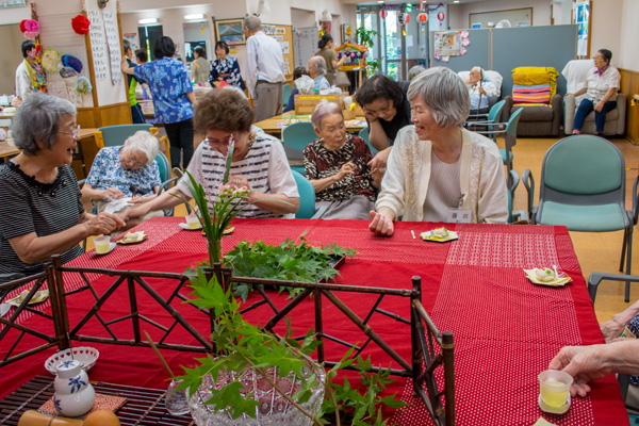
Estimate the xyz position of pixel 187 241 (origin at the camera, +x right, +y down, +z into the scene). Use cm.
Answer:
(-56, 12, 240)

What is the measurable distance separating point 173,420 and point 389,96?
2.76 metres

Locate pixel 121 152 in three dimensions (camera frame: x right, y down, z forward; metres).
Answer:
(-1.28, -0.39, 3.65)

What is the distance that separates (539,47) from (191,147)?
22.6 ft

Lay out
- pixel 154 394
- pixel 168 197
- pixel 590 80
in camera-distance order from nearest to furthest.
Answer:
1. pixel 154 394
2. pixel 168 197
3. pixel 590 80

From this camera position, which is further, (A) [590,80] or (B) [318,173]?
(A) [590,80]

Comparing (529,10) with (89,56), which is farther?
(529,10)

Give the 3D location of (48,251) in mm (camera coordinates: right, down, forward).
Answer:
(-1096, 157, 2275)

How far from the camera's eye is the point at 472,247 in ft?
6.92

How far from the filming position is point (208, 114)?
2580 millimetres

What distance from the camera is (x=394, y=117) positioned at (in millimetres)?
3740

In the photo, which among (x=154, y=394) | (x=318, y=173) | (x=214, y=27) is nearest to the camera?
(x=154, y=394)

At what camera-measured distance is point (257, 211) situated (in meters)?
2.83

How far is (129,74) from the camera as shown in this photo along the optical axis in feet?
26.4

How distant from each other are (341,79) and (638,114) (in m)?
4.80

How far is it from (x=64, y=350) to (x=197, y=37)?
1069 cm

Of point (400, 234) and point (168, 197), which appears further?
point (168, 197)

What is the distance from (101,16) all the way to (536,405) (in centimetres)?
752

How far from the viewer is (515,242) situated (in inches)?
84.1

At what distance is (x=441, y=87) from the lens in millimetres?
2416

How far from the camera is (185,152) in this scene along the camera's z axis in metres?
6.88

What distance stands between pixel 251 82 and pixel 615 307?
6.21 meters

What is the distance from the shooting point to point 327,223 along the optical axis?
102 inches
